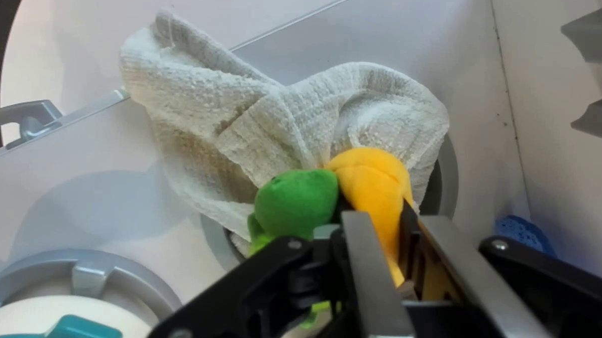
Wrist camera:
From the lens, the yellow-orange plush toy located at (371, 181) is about 15 centimetres away.
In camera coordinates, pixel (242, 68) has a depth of 19 centimetres.
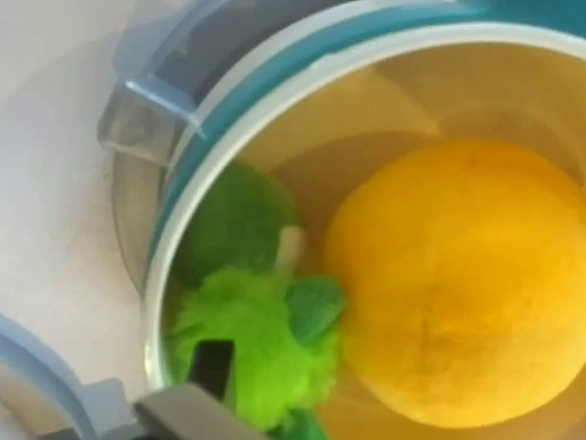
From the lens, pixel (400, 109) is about 18 centimetres away.
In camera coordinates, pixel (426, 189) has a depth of 18 centimetres.
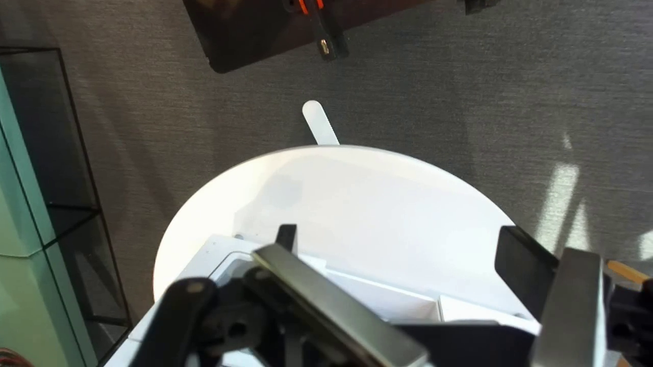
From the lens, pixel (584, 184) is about 137 centimetres away.
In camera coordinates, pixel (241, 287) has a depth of 11 centimetres.
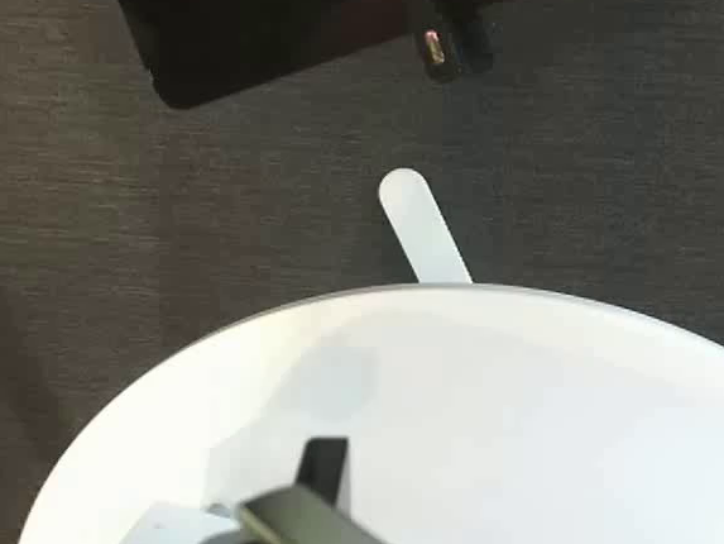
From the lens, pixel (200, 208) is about 155 centimetres away.
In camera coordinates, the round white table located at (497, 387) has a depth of 75 centimetres.
